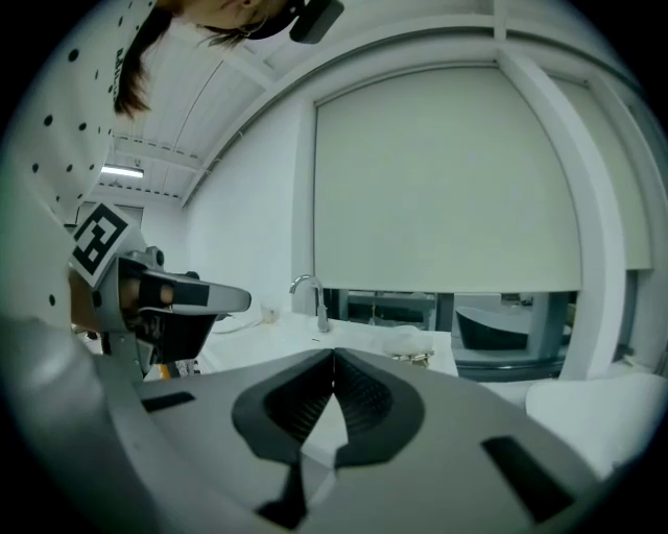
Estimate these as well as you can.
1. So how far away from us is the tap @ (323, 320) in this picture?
60.7 cm
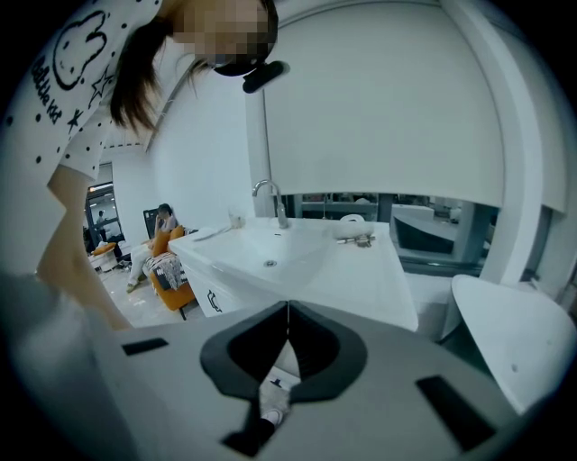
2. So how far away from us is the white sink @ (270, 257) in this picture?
55.8 cm
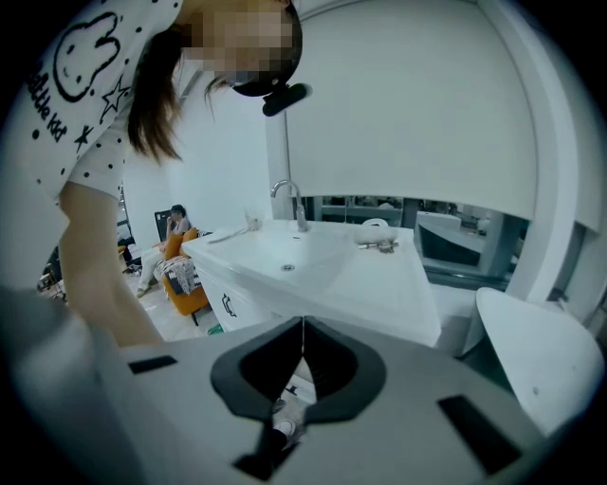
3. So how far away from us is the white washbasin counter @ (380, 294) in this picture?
25.7 cm
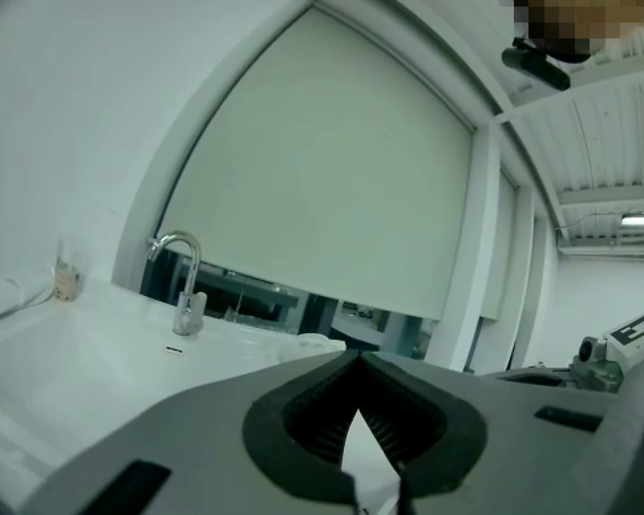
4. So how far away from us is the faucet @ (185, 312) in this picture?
44.2 cm
